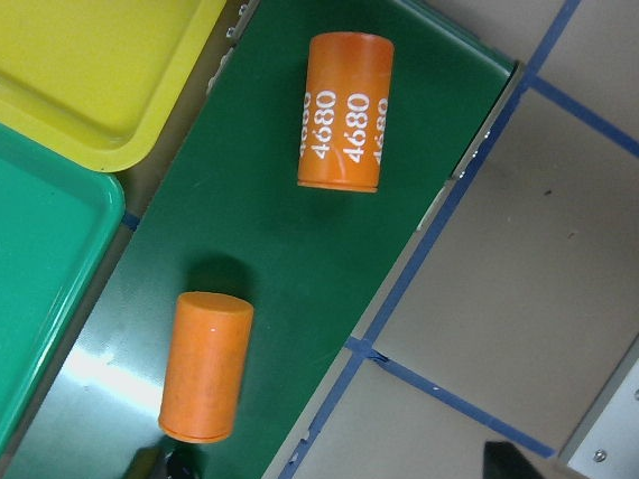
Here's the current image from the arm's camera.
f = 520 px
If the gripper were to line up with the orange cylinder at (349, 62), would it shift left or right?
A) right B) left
A
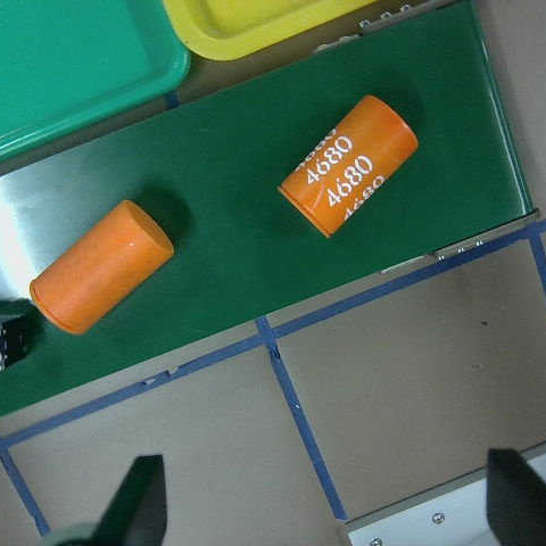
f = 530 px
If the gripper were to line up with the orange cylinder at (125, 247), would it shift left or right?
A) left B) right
A
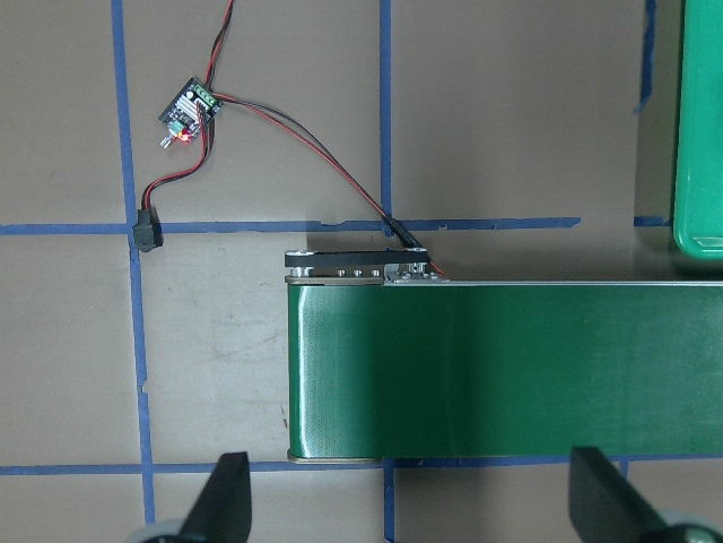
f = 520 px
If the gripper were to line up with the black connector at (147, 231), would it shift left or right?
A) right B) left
B
